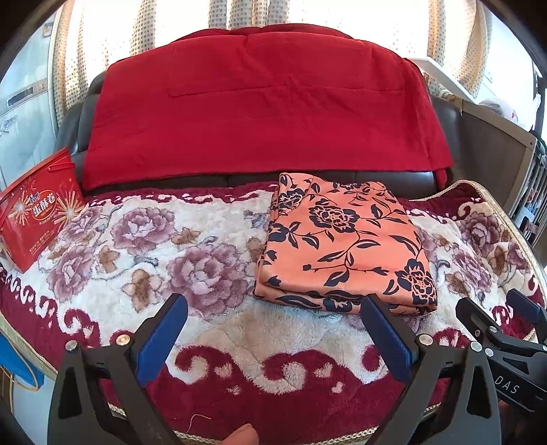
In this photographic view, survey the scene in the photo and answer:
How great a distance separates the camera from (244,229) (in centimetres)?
38.9

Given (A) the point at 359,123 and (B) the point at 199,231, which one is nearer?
(B) the point at 199,231

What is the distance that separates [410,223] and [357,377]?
27.5 cm

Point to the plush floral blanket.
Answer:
[154,246]

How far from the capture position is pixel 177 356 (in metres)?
0.21

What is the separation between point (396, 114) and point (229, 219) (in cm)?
61.5

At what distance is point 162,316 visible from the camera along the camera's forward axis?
8.6cm

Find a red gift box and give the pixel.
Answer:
(37, 208)

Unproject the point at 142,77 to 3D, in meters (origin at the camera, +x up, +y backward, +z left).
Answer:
(0.554, -0.484, 0.463)

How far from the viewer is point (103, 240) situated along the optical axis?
0.34 meters

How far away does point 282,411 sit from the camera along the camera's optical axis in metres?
0.16

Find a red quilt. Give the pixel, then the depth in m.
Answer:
[259, 109], 0.536 m

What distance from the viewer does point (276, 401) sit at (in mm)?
170

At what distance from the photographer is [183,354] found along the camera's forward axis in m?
0.21

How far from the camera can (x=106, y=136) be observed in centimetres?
52.5

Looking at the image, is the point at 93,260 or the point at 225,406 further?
the point at 93,260

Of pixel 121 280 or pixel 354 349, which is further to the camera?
pixel 121 280

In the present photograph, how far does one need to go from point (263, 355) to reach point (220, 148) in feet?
1.75

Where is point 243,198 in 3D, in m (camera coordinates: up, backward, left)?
(0.077, -0.471, 0.064)

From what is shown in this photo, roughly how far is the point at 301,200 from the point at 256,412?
324 millimetres
